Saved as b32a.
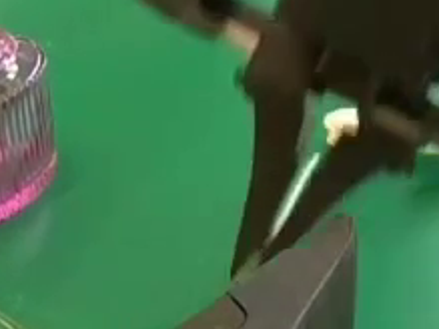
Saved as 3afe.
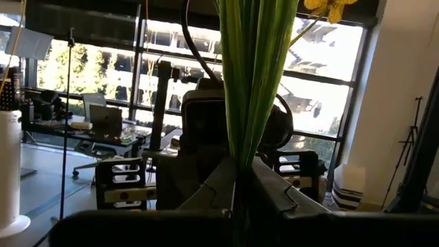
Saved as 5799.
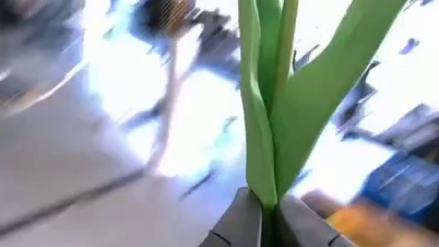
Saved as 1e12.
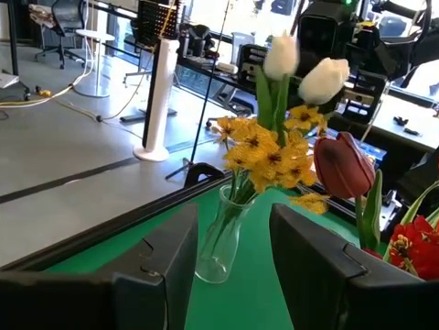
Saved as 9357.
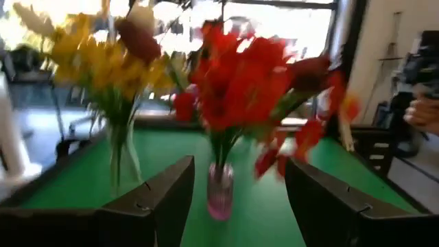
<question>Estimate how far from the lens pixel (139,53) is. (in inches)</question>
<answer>9.1 inches</answer>
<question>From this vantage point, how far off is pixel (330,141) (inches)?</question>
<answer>28.8 inches</answer>
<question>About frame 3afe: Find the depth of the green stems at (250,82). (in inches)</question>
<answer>3.7 inches</answer>
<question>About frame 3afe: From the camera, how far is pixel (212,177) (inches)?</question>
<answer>3.1 inches</answer>
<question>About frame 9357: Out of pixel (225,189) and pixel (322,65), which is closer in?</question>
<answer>Pixel (322,65)</answer>
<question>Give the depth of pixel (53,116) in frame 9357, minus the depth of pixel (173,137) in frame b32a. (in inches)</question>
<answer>113.6 inches</answer>
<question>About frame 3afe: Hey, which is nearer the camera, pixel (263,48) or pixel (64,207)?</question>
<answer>Pixel (263,48)</answer>
